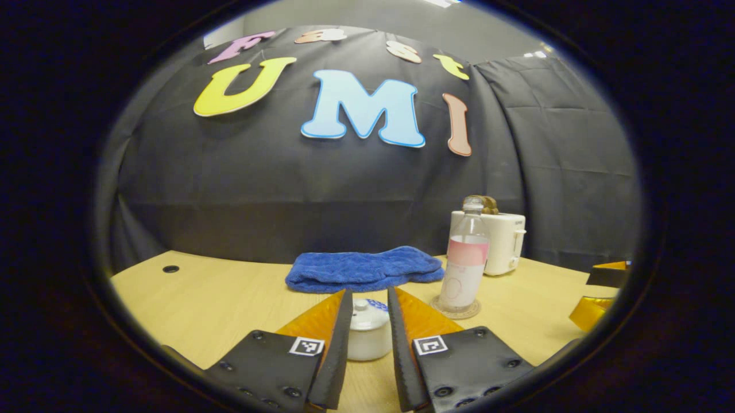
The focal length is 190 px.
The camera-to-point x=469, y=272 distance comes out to 22 centimetres.
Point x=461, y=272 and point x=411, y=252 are 29 centimetres apart.
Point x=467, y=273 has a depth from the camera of 22 centimetres.
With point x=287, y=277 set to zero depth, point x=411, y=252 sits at 18 centimetres.
